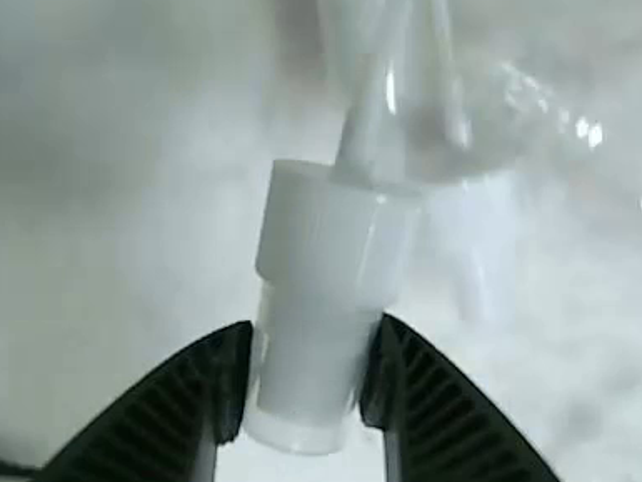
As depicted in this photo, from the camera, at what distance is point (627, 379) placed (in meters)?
0.208

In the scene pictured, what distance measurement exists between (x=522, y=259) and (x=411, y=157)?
4.1cm

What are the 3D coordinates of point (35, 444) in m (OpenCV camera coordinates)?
(-0.074, 0.053, 0.198)

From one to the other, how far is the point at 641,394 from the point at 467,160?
0.087 metres

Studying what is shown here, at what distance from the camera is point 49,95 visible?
0.171m

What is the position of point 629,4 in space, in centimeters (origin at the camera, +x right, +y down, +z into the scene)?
(7.2, -5.5, 17.5)

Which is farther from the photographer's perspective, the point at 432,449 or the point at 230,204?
the point at 230,204

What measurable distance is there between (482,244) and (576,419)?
62 millimetres

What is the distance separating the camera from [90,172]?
0.574 feet

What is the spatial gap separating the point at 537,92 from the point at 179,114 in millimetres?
85

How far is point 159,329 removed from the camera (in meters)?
0.188

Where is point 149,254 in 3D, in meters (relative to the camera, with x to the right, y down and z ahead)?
(-0.041, 0.003, 0.181)

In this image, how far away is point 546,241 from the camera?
7.61 inches

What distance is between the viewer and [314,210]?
125mm

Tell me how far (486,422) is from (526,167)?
9.4 cm

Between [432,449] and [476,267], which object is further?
[476,267]

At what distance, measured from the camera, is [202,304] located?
186mm

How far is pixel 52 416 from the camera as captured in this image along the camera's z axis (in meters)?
0.194

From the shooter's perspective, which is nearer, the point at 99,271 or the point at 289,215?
the point at 289,215

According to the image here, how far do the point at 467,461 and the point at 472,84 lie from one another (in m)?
0.104

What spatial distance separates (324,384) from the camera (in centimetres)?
13.2
